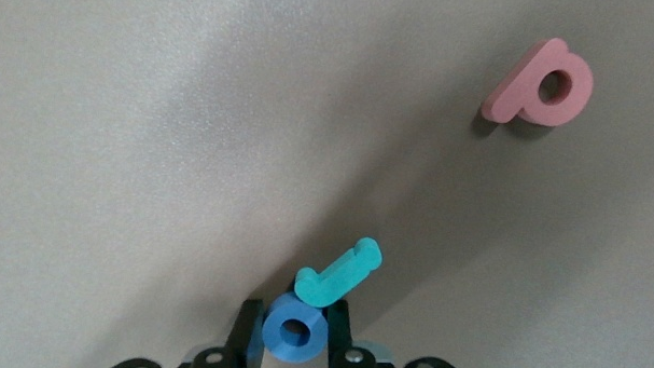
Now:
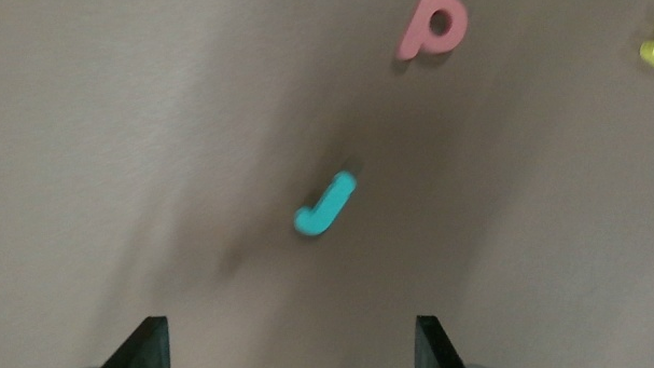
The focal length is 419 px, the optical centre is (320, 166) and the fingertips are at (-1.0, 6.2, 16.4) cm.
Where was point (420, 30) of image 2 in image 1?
[525, 90]
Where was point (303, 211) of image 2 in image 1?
[308, 273]
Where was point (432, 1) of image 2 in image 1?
[552, 57]
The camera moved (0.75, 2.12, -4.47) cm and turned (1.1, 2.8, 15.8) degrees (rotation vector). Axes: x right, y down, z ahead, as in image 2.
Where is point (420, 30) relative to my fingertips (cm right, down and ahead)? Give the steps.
Same point in image 1: (525, 90)
Lens distortion: small
With the camera's turn undone = (525, 90) rotated by (-1.1, -2.8, -15.8) degrees = (473, 51)
Disparity in x = 473 - 420 = 53 px
Pixels from centre = 473 - 320 = 153 px
Depth = (focal length * move right - pixels from centre * move ahead) / disparity = (419 * 0.75 - 153 * (-4.47)) / 53 = (314.25 - (-683.91)) / 53 = 998.16 / 53 = 18.8 cm
Right of the camera = (x - centre x) * depth / focal length = (420 - 320) * 18.8 / 419 = 4.5 cm
Down from the camera = (y - centre y) * depth / focal length = (30 - 166) * 18.8 / 419 = -6.1 cm
From the fingertips = (right, down, depth) - fingertips = (4.5, -6.1, 18.8) - (-1.0, 6.2, 16.4) = (5.5, -12.3, 2.4) cm
Is that point where the fingertips would close? no
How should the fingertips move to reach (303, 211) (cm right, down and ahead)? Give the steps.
Same point in image 1: (308, 273)
Lens distortion: small
With the camera's turn undone = (308, 273) rotated by (-1.1, -2.8, -15.8) degrees = (319, 284)
Disparity in y = 284 - 211 = 73 px
Pixels from centre = 284 - 166 = 118 px
Depth = (focal length * move down - pixels from centre * move ahead) / disparity = (419 * 2.12 - 118 * (-4.47)) / 73 = (888.28 - (-527.46)) / 73 = 1415.74 / 73 = 19.4 cm
Right of the camera = (x - centre x) * depth / focal length = (303 - 320) * 19.4 / 419 = -0.8 cm
Down from the camera = (y - centre y) * depth / focal length = (211 - 166) * 19.4 / 419 = 2.1 cm
From the fingertips = (right, down, depth) - fingertips = (-0.8, 2.1, 19.4) - (-1.0, 6.2, 16.4) = (0.2, -4.1, 3.0) cm
Is that point where the fingertips would close? no
